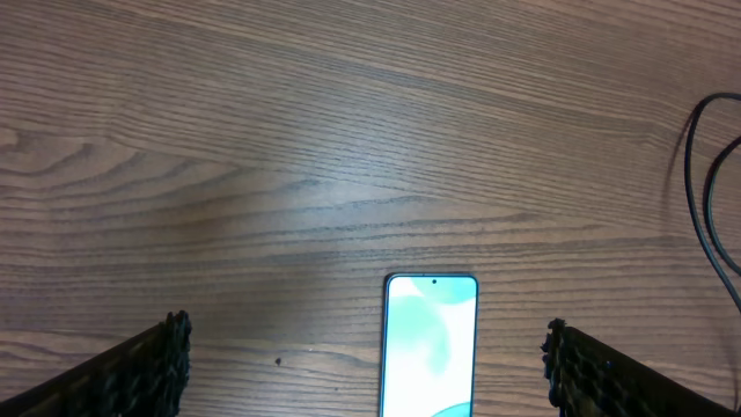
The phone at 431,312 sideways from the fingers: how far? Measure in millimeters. right by 46 mm
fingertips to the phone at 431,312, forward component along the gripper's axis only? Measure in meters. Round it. 0.15 m
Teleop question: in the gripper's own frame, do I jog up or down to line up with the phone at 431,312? down
